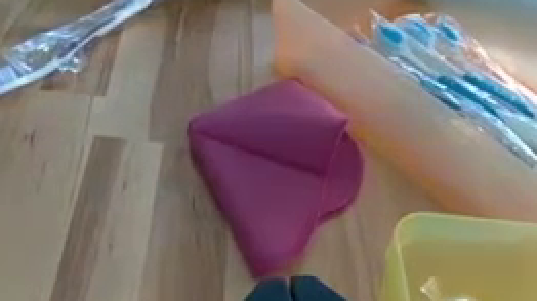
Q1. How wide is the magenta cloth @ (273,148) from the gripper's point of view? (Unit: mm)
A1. 90

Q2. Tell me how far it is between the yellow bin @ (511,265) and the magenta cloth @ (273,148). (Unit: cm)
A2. 15.3

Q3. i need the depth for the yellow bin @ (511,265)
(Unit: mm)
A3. 320

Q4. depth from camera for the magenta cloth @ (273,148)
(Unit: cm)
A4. 40.7

